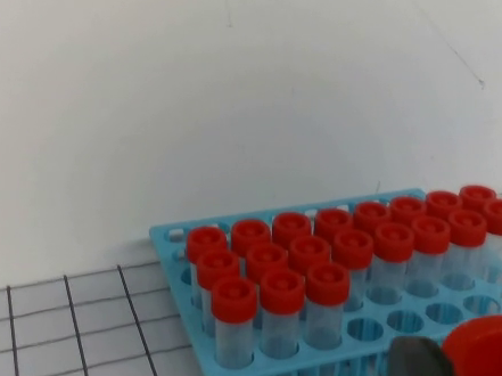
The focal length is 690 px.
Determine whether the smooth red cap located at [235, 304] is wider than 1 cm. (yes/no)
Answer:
yes
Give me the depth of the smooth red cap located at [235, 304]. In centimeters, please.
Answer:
roughly 42.0 cm
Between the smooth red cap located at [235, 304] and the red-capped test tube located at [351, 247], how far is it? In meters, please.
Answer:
roughly 0.101 m
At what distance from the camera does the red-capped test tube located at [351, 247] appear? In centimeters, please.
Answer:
roughly 47.5 cm
